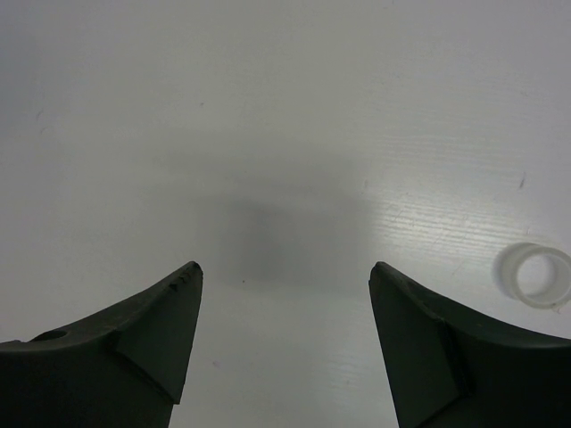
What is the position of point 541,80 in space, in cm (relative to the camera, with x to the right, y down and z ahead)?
(20.9, -11.3, 28.8)

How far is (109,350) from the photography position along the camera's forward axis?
72 millimetres

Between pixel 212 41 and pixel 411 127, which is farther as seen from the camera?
pixel 212 41

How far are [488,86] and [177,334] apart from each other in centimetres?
31.1

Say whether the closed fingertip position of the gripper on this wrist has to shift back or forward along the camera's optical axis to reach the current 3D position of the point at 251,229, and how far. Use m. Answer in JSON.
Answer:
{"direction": "forward", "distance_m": 0.182}

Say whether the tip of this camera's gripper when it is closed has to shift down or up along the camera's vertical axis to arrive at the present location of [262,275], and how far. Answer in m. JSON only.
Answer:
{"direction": "down", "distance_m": 0.033}

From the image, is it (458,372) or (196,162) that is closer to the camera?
(458,372)

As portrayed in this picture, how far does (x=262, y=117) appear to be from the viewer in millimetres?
325

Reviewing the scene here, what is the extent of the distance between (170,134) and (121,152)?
0.06 metres

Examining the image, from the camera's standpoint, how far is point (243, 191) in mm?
330

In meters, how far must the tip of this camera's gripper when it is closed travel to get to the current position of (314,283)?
0.18

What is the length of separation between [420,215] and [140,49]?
0.31 m

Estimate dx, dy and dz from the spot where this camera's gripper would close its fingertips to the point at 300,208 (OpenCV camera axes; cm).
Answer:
(1.1, -3.1, 17.4)

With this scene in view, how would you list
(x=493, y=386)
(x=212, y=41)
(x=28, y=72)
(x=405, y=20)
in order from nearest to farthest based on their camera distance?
(x=493, y=386) < (x=405, y=20) < (x=212, y=41) < (x=28, y=72)

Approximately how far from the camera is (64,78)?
13.94 inches

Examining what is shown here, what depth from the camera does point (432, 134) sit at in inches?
11.91

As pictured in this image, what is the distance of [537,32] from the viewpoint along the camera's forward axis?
0.29 metres

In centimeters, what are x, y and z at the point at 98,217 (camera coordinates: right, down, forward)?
(-19.4, 0.1, 35.4)

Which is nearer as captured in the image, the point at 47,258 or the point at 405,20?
the point at 405,20

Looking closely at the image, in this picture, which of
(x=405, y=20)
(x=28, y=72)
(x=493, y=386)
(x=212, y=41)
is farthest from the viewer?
(x=28, y=72)

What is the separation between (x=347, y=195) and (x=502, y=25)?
192mm

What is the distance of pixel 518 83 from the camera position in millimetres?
291

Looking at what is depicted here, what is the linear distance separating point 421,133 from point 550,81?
11.0 centimetres

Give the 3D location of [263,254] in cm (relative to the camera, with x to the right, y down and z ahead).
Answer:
(-2.5, 3.6, 32.9)

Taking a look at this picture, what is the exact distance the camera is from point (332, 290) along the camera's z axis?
12.63 inches

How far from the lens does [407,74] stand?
30.4cm

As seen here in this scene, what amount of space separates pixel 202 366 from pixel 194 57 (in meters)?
0.30
